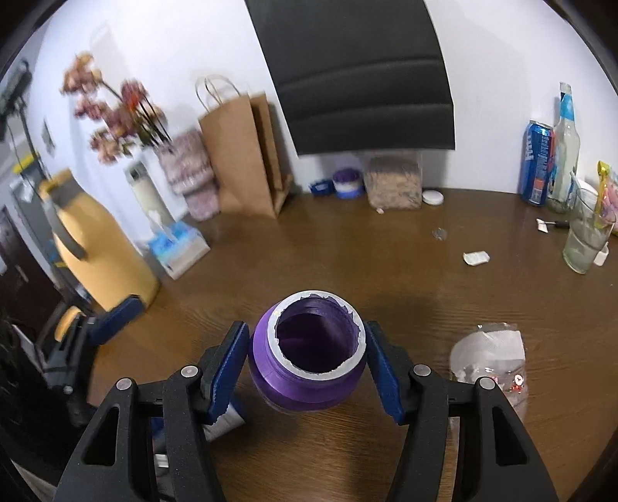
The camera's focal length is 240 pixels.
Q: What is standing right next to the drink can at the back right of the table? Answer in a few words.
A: A clear glass bottle
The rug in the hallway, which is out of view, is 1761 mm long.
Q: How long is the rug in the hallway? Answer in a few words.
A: 1761 mm
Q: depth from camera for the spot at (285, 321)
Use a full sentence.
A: The distance from the camera to the spot at (285, 321) is 0.117 metres.
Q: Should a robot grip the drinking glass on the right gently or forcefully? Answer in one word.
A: Gently
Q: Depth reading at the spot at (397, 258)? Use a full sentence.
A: Looking through the camera, the spot at (397, 258) is about 0.308 metres away.
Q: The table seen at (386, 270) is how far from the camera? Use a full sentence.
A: The table seen at (386, 270) lies at roughly 0.298 metres from the camera.
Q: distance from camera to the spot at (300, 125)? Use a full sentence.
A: The distance from the camera to the spot at (300, 125) comes out to 0.326 metres.
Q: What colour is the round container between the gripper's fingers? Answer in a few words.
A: Purple with a white rim
